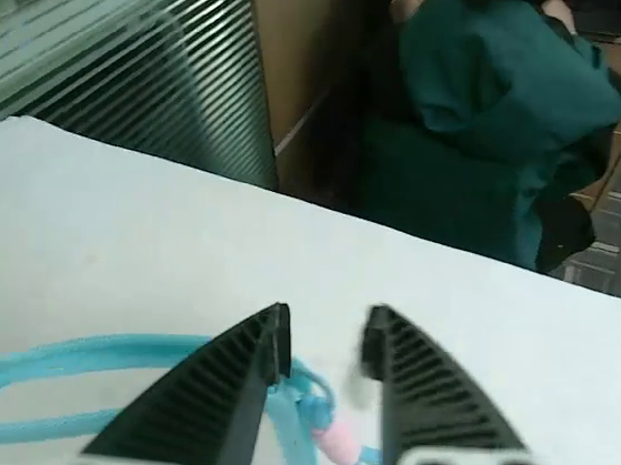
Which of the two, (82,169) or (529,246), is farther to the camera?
(529,246)

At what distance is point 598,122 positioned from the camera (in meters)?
0.665

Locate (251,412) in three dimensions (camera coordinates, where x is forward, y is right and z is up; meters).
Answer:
(0.107, -0.013, -0.039)

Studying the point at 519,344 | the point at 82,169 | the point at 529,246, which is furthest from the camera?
the point at 529,246

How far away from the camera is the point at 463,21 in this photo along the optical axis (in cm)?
67.1

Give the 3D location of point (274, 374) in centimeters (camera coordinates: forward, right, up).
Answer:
(12.3, -0.9, -3.5)

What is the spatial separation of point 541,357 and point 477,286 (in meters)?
0.077

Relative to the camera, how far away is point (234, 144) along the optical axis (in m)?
1.099

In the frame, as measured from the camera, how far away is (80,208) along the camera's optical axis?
52.7cm

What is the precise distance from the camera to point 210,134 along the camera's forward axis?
1.043 metres

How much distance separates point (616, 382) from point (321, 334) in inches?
9.00

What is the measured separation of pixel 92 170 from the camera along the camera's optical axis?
0.568m

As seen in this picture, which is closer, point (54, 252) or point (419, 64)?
point (54, 252)

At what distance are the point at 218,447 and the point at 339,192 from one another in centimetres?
119.1

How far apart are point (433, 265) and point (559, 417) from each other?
6.16 inches

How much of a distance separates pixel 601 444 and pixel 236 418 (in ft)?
1.164

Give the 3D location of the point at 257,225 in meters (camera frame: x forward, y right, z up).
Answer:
(0.498, -0.053, 0.007)

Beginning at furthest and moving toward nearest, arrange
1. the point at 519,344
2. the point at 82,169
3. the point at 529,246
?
the point at 529,246, the point at 82,169, the point at 519,344

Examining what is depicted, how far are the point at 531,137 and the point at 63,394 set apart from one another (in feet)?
2.035

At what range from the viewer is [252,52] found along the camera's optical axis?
1067mm

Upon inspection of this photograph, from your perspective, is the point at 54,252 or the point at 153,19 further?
the point at 153,19

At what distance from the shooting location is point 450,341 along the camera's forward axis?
15.80 inches

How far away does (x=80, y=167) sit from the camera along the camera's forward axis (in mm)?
573
